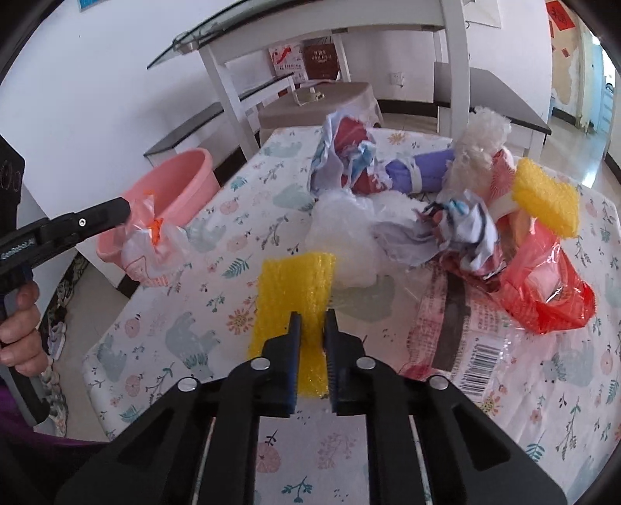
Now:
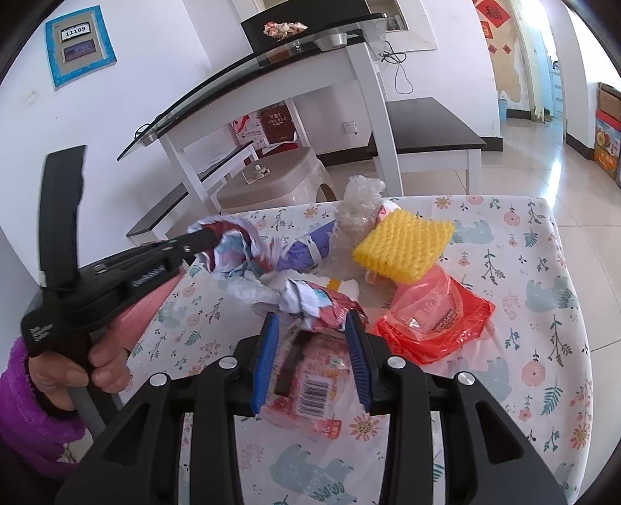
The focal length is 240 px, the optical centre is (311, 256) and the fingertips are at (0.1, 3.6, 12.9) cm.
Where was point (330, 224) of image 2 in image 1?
[443, 153]
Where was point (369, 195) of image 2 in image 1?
[499, 134]
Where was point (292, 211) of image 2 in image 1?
[373, 133]
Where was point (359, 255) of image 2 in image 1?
[524, 190]
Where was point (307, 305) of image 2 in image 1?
[488, 235]
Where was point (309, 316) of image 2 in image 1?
[484, 252]
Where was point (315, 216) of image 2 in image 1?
[402, 144]
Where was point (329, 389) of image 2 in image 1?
[500, 356]
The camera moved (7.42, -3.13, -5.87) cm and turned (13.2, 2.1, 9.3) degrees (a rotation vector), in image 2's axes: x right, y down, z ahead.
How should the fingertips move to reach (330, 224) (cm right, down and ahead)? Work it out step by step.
Same point in image 1: (443, 153)
Lens distortion: too large to triangulate
Estimated depth ≈ 26.1 cm
Right of the camera = (x - centre x) · depth / focal length = (330 - 311) · 26.1 / 240 = 2.1 cm
Down from the camera = (y - centre y) · depth / focal length = (224 - 256) · 26.1 / 240 = -3.5 cm
From the fingertips = (right, down, depth) - fingertips = (2.1, -3.5, 26.1) - (0.1, 3.6, 12.9) = (2.0, -7.1, 13.2) cm
Between the fingers? no
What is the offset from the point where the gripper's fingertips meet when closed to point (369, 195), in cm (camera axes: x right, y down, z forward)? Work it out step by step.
Same point in image 1: (499, 134)
Lens distortion: too large to triangulate
Estimated depth ≈ 21.3 cm
Right of the camera ≈ 5.4 cm
Down from the camera ≈ -5.6 cm
From the fingertips = (right, down, depth) - fingertips = (5.4, -5.6, 21.3) - (0.1, 3.6, 12.9) = (5.3, -9.2, 8.4) cm
Between the fingers? no
